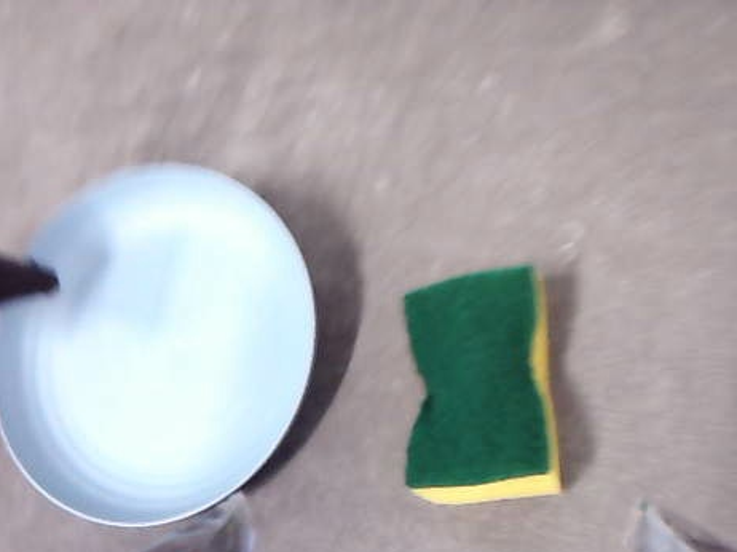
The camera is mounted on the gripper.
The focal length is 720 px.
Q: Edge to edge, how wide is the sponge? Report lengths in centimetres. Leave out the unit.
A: 5.5
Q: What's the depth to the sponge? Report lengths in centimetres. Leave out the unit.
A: 30.6
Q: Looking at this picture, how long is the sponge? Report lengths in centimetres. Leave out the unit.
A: 10.4
